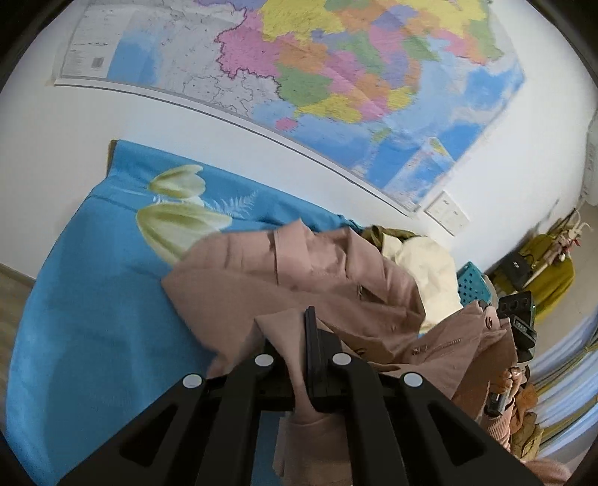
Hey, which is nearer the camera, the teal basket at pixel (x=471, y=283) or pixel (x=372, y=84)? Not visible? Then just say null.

pixel (x=372, y=84)

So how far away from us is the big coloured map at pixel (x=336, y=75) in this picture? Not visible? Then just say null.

about 30.3 centimetres

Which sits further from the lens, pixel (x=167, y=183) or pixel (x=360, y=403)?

pixel (x=167, y=183)

